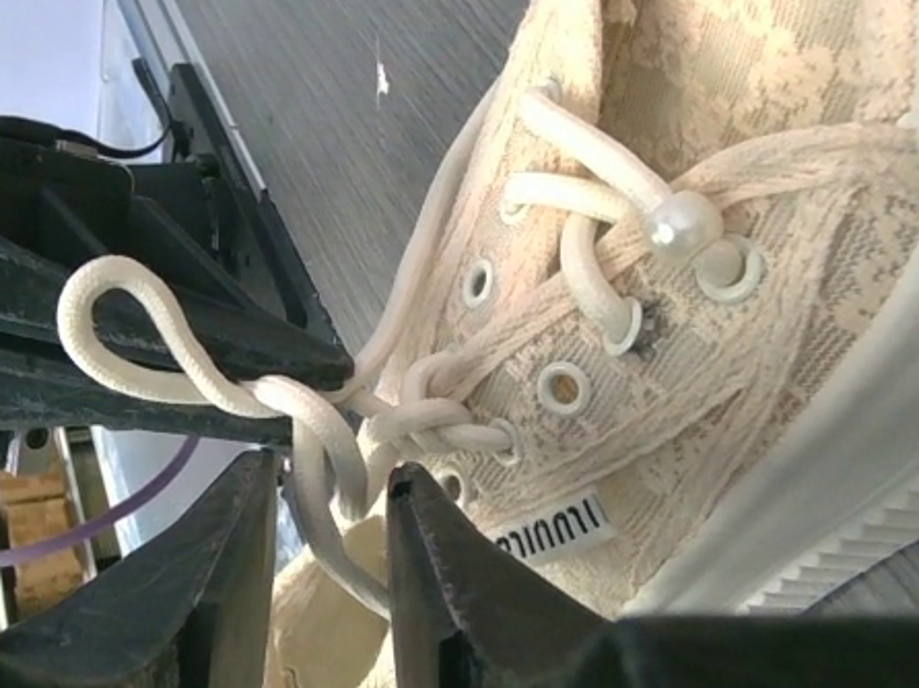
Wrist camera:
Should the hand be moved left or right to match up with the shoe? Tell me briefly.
The shoe lies to the gripper's right.
